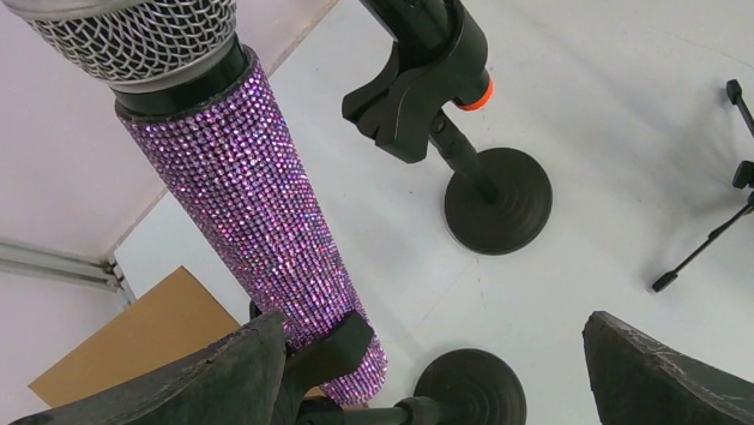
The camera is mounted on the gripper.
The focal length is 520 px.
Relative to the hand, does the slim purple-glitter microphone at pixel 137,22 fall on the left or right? Left.
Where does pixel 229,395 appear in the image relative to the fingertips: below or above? Below.
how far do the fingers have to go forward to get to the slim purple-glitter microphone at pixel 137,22 0.027 metres.
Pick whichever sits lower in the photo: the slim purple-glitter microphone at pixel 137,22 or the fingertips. The fingertips.
